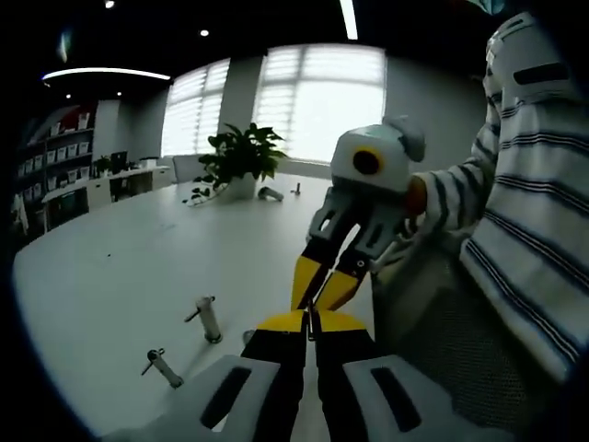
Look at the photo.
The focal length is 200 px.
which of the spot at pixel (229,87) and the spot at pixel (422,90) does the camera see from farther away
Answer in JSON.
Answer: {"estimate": "spot at pixel (229,87)"}
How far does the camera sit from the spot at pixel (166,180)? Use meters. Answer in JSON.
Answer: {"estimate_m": 2.57}
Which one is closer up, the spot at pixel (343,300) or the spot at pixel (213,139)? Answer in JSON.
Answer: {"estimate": "spot at pixel (343,300)"}
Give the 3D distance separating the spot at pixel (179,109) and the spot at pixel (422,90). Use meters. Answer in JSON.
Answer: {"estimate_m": 4.29}
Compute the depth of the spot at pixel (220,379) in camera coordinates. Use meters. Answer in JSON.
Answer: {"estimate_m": 0.05}
